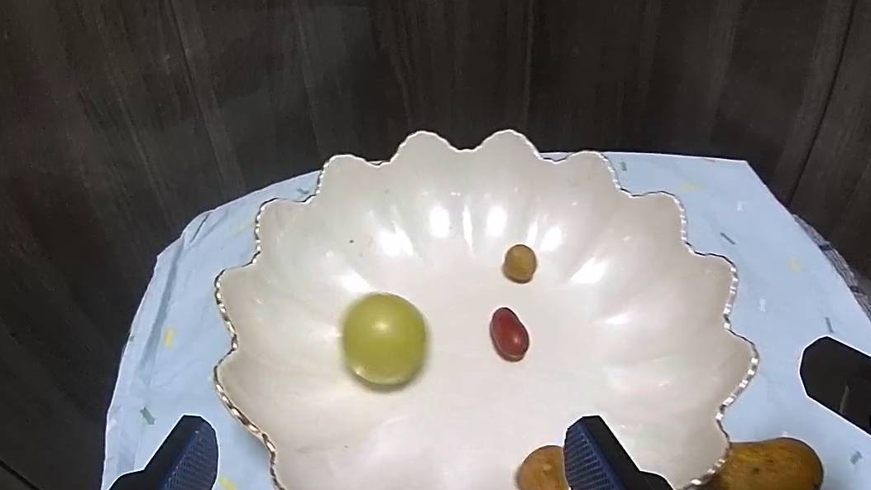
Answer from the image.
Prompt: Which way along the image's horizontal axis does the red oval fruit near (509, 337) need to go to meet the small yellow-brown round fruit near (766, 479)? Reply with left or right.
Response: Right.

Prompt: versus the red oval fruit near (509, 337), is the small yellow-brown round fruit near (766, 479) farther or closer in camera depth?
Response: Closer.

Prompt: Across the image, toward the green round fruit near (385, 337), which way does the small yellow-brown round fruit near (766, 479) need to go? Left or right?
Response: Left.

Prompt: If the white bowl near (624, 310) stays put, which way does the small yellow-brown round fruit near (766, 479) go to reach it, right or left?
Response: Left.

Prompt: The small yellow-brown round fruit near (766, 479) is the goal: which vertical direction on screen gets the red oval fruit near (509, 337) there?
Response: Down.

Prompt: Is the width of the green round fruit near (385, 337) shorter than 0.7 in? True or false?
Response: False.

Prompt: As seen in the frame, should the small yellow-brown round fruit near (766, 479) be carried up or down to reach the green round fruit near (385, 337)?
Response: Up.

Prompt: to bring the small yellow-brown round fruit near (766, 479) to the white bowl near (624, 310), closer to camera or farther from camera?
Response: Farther.

